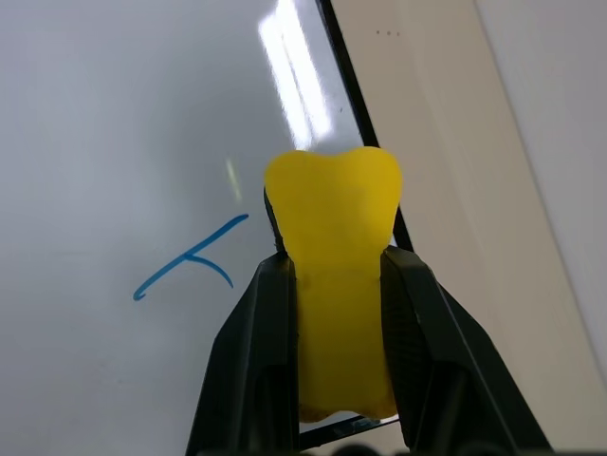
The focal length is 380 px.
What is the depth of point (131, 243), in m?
0.14
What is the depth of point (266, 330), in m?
0.07
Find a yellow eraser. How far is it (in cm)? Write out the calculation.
Pixel: (332, 285)
Opposite edges: (332, 155), (339, 410)
Apparent size = √((339 - 332)² + (410 - 155)²) = 255 px
Actual size ≈ 6.0 cm
Depth = focal length · actual size / apparent size = 380 · 6.0 / 255 = 8.9 cm
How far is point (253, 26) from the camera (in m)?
0.14
